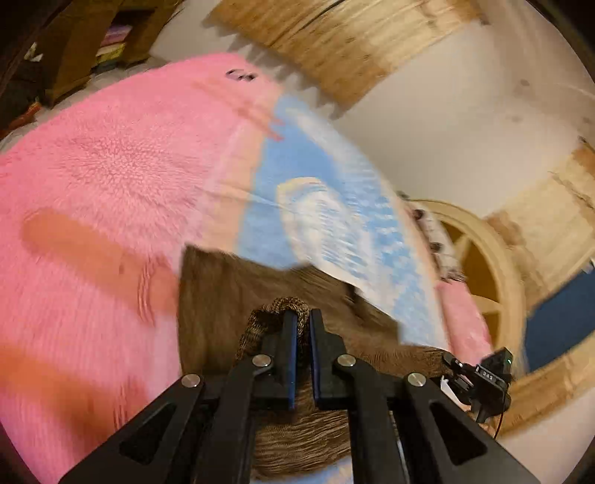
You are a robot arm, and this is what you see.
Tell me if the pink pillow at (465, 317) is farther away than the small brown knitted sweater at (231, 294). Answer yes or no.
yes
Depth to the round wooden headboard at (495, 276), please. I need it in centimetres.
111.5
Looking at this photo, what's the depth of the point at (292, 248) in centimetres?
33.0
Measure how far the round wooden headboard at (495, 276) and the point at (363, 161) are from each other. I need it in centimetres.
116.6
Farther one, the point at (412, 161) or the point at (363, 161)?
point at (412, 161)
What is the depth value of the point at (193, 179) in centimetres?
24.5
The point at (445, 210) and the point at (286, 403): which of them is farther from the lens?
point at (445, 210)
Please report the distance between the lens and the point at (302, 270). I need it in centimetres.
31.3
